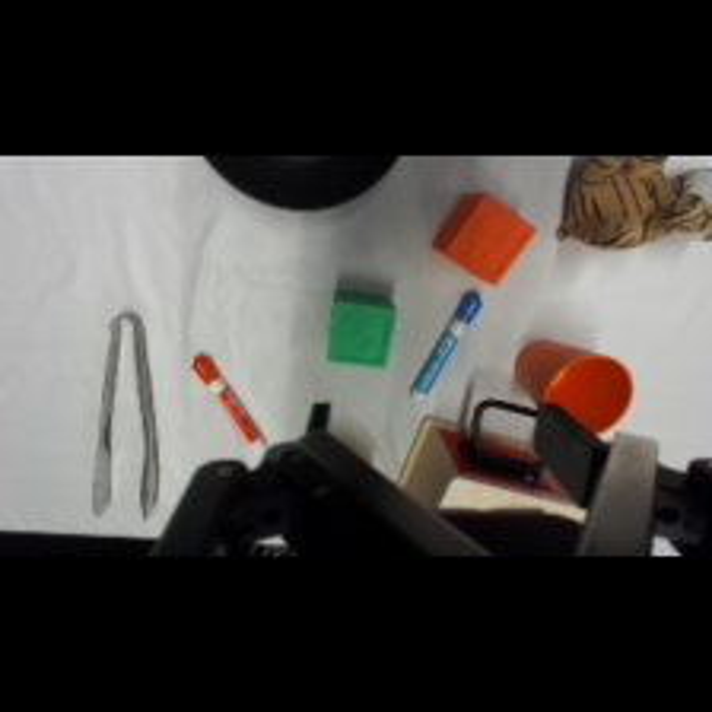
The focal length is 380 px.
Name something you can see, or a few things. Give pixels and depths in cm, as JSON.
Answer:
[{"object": "orange cup", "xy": [576, 386], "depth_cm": 39.1}, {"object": "blue marker", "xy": [446, 341], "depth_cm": 38.6}, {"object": "red cube", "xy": [484, 236], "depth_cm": 31.7}, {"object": "green cube", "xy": [363, 325], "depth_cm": 34.1}]

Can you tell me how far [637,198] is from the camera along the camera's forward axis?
316 millimetres

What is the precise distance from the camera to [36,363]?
15.31 inches

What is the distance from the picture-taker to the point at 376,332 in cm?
34.3

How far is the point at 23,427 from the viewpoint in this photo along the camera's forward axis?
1.352 ft

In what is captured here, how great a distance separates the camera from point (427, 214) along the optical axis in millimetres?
357

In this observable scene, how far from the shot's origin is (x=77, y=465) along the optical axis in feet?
1.41

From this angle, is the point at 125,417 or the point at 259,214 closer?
the point at 259,214

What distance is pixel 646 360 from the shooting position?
1.370 feet

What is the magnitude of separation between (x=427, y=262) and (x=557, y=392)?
19.9 cm

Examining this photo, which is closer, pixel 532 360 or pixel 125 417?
pixel 532 360

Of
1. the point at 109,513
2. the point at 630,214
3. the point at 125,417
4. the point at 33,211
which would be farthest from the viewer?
the point at 109,513

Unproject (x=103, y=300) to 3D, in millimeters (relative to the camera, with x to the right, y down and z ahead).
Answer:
(-245, -58, 370)

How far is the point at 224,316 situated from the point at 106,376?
14.0 centimetres

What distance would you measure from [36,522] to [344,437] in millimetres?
380

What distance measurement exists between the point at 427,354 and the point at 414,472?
0.442ft

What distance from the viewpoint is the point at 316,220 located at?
1.163 feet

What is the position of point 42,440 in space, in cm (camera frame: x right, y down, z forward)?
(-34.2, 8.7, 41.8)
